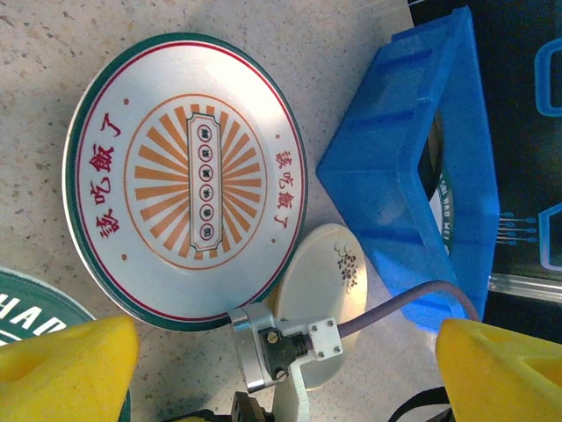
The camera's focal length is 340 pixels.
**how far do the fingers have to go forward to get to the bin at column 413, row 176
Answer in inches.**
6.6in.

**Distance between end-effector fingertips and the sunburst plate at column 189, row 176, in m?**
0.143m.

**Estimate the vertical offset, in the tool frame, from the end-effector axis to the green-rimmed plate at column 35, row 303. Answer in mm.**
30mm down.

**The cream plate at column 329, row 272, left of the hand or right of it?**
Right.

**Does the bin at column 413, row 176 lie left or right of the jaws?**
Right.

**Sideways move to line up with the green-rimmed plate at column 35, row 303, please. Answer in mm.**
109mm to the left.

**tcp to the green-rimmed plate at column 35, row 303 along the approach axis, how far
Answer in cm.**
4.3cm.

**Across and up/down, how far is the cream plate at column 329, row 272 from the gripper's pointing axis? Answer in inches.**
1.7in to the right; 5.6in down.

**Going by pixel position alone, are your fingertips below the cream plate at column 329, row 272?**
Yes.

